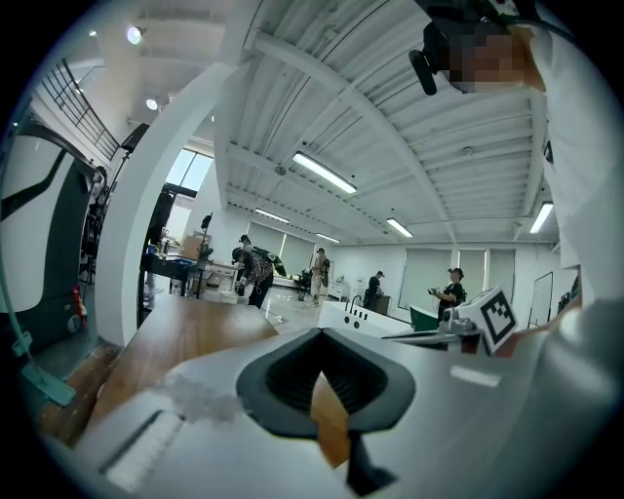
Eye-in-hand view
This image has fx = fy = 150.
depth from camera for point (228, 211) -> I'd estimate 5.139 meters.
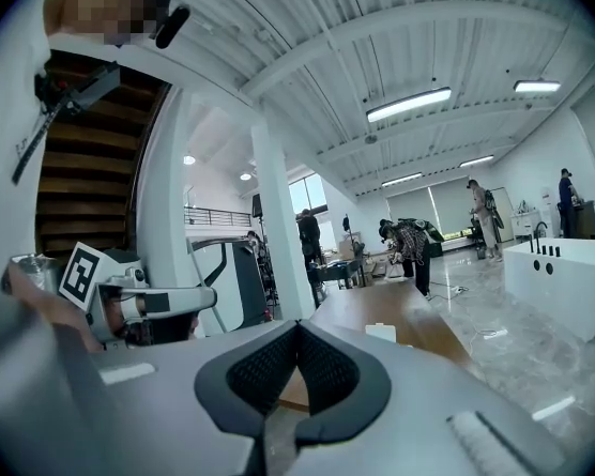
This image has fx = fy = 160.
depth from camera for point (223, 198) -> I'd estimate 7.297 meters.
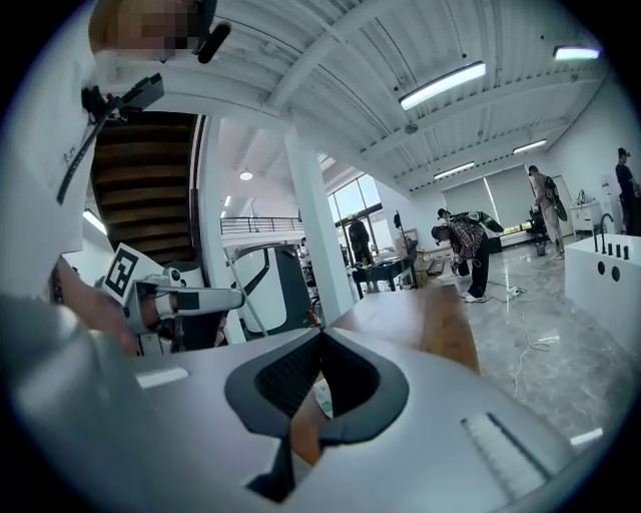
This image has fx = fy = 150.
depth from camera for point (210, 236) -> I'd estimate 0.909 meters.
